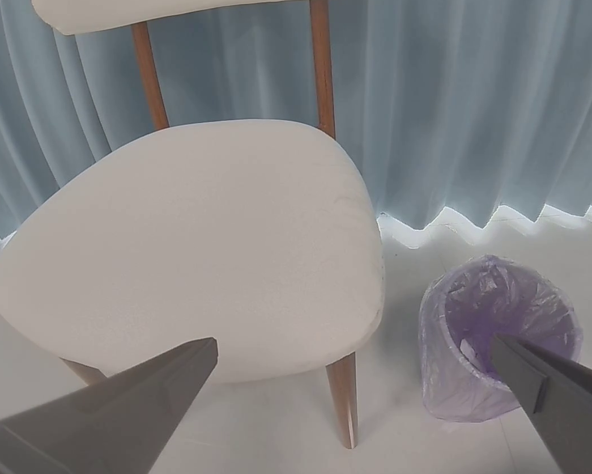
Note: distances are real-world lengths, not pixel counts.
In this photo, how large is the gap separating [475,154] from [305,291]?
2.404 feet

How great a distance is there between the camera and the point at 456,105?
1.824ft

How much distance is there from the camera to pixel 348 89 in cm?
59.3

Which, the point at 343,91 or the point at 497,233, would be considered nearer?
the point at 343,91

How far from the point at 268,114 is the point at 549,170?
0.842m

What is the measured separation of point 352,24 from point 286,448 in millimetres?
858

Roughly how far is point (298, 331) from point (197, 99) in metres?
0.547

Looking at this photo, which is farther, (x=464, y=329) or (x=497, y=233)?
(x=497, y=233)

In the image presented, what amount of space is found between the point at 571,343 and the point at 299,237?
45.3cm

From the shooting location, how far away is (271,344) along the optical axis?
0.798 feet

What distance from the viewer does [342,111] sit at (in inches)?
25.30

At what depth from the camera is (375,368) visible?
0.604 m

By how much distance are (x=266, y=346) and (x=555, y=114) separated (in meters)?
0.913

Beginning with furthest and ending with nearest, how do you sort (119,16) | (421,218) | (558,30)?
1. (421,218)
2. (558,30)
3. (119,16)

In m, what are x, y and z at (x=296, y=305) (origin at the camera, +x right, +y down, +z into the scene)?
(0.000, 0.059, 0.257)

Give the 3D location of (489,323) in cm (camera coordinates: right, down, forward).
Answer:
(35.2, 17.2, 46.8)

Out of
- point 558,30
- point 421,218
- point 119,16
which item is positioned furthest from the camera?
point 421,218

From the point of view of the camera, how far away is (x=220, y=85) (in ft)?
1.920

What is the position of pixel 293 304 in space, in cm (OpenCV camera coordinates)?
(-0.3, 5.9, 25.8)

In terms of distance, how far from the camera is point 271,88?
0.556 m

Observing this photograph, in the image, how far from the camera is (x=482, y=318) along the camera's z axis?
0.471m

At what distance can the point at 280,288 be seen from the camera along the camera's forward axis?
26.9 cm

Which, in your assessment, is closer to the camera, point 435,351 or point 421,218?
point 435,351
